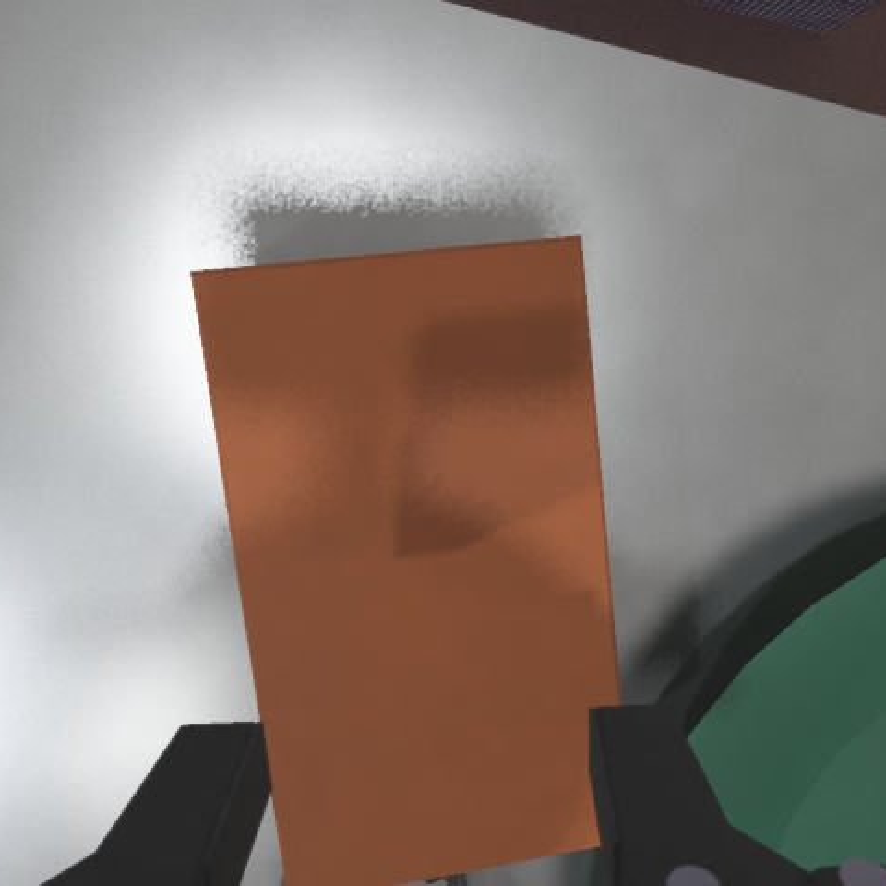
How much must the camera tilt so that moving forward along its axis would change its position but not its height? 80 deg
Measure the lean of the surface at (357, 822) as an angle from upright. 90 deg
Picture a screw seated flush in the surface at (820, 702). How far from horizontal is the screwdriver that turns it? 67 deg
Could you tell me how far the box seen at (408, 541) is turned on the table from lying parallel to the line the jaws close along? 86 deg
